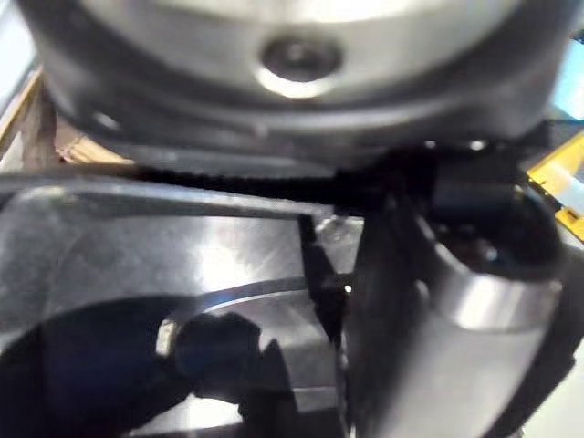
**Question:** Using depth, how far is the surface at (x=254, y=22) from the surface at (x=72, y=279) (millimetres)? Tell me briefly.
**Answer:** Close to 87 millimetres.

**Question:** closer one? the surface at (x=72, y=279) / the surface at (x=97, y=57)
Tell me briefly.
**Answer:** I'd say the surface at (x=97, y=57).

**Question:** How far back from the lens is the surface at (x=39, y=404) (millimetres)? Tell me briefly.
**Answer:** It's roughly 86 millimetres from the lens.

**Question:** Determine whether the surface at (x=169, y=411) is positioned at a distance of less than 200 millimetres from the camera.
**Answer:** Yes

